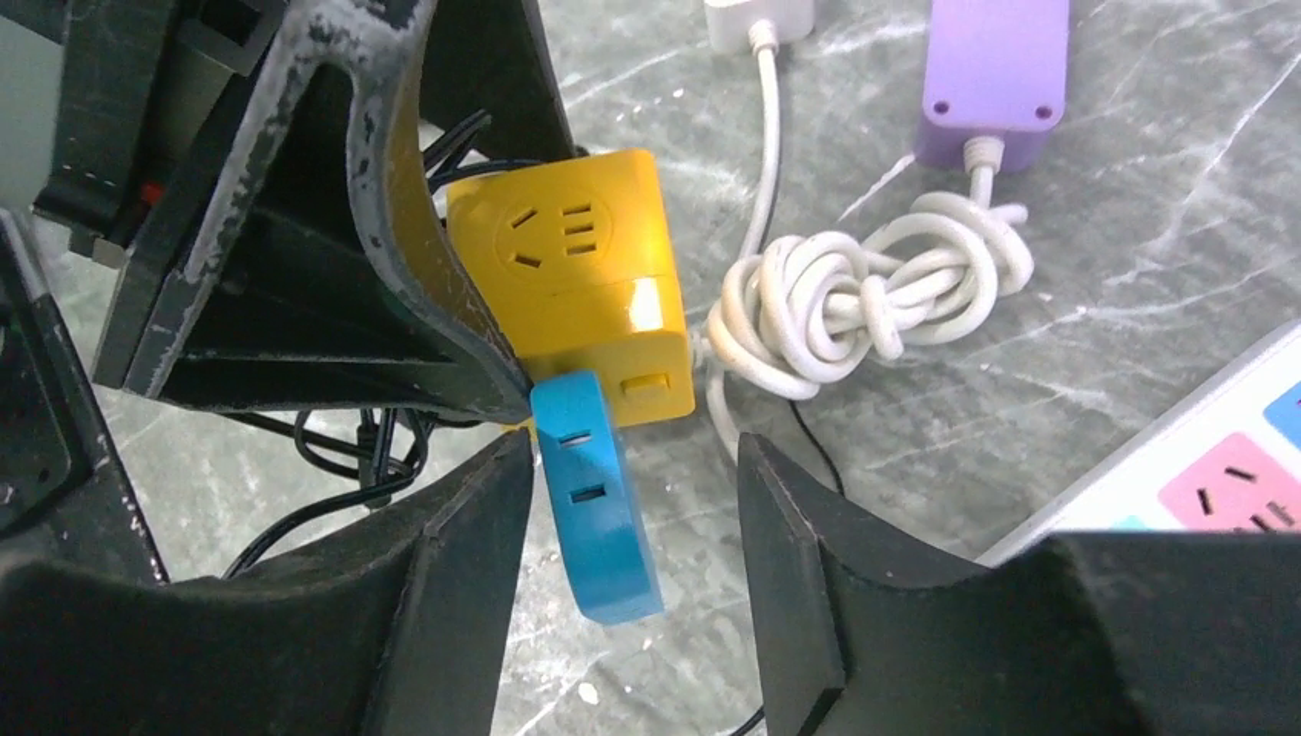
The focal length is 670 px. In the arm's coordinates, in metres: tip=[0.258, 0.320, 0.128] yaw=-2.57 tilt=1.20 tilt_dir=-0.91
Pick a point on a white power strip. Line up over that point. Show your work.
White power strip: pixel (1203, 476)
Where the gripper would land: (636, 448)
Error right in the image ≈ 0.156 m
Error up in the image ≈ 0.003 m
Image right, in the arm's axes = (cos(yaw), sin(yaw)) = (cos(-2.57), sin(-2.57)) = (-0.841, -0.541)
Image up, in the arm's axes = (-sin(yaw), cos(yaw)) = (0.541, -0.841)
Move = error right × image right + error up × image up = 0.156 × (-0.841, -0.541) + 0.003 × (0.541, -0.841) = (-0.130, -0.087) m
Target = tip + move = (0.258, 0.320) + (-0.130, -0.087) = (0.128, 0.233) m
Length of the move = √((-0.130)² + (-0.087)²) = 0.156 m
Lined up to begin with (within 0.02 m)? 0.156 ≥ 0.02, so no
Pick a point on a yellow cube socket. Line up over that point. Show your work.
Yellow cube socket: pixel (557, 226)
Where the gripper would land: (636, 448)
Error right in the image ≈ -0.022 m
Error up in the image ≈ 0.060 m
Image right, in the arm's axes = (cos(yaw), sin(yaw)) = (cos(-2.57), sin(-2.57)) = (-0.841, -0.541)
Image up, in the arm's axes = (-sin(yaw), cos(yaw)) = (0.541, -0.841)
Move = error right × image right + error up × image up = -0.022 × (-0.841, -0.541) + 0.060 × (0.541, -0.841) = (0.051, -0.039) m
Target = tip + move = (0.258, 0.320) + (0.051, -0.039) = (0.309, 0.281) m
Length of the move = √(0.051² + (-0.039)²) = 0.064 m
Lined up to begin with (within 0.02 m)? 0.064 ≥ 0.02, so no
